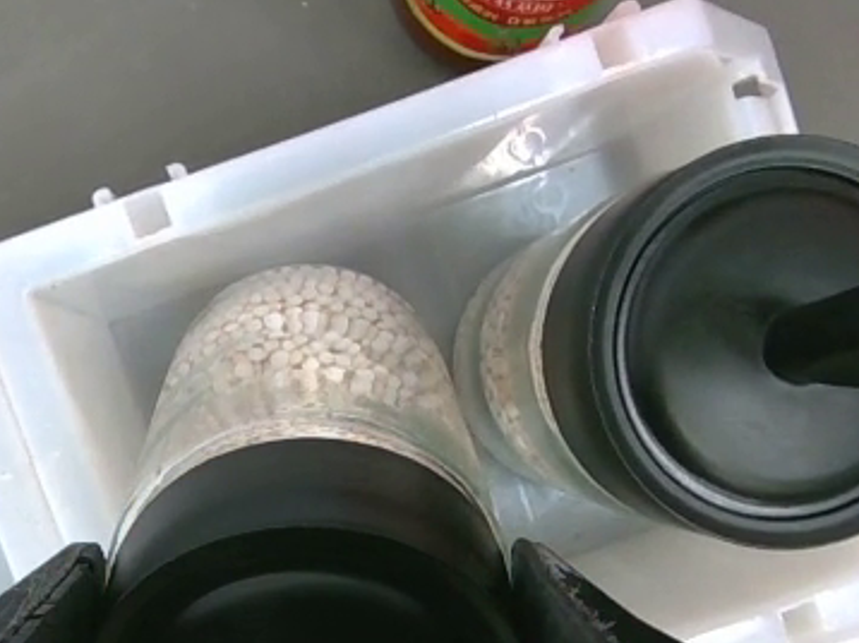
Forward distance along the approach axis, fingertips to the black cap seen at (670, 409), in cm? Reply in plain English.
The fingertips would draw even with the black cap seen at (670, 409) after a forward move of 1.2 cm.
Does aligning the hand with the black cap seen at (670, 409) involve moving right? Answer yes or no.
yes
